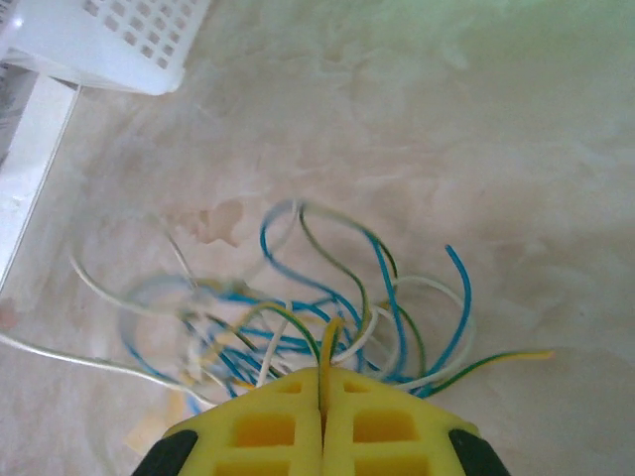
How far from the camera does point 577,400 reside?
10.5cm

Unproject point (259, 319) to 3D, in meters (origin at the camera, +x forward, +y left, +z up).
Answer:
(0.181, 0.027, -0.036)

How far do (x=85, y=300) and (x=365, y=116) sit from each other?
0.25 meters

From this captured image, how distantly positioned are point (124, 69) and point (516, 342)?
0.28m

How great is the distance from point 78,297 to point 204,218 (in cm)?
15.2

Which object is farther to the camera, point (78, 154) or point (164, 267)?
point (78, 154)

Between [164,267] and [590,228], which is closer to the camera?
[590,228]

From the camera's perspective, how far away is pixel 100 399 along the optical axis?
0.806 ft

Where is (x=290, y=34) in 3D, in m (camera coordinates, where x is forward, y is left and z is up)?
(0.232, 0.016, 0.124)

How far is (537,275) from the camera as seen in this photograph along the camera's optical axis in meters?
0.12

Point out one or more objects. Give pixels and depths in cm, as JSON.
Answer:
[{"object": "table", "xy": [516, 119], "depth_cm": 13.7}]

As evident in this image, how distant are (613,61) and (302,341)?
14.7cm

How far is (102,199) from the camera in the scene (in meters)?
0.33

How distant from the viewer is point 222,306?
20.1 centimetres

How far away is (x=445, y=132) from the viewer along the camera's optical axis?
152 millimetres

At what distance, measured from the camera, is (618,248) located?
109 millimetres

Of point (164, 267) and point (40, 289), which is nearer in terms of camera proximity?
point (164, 267)

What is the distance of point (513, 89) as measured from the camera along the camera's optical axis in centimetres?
14.0
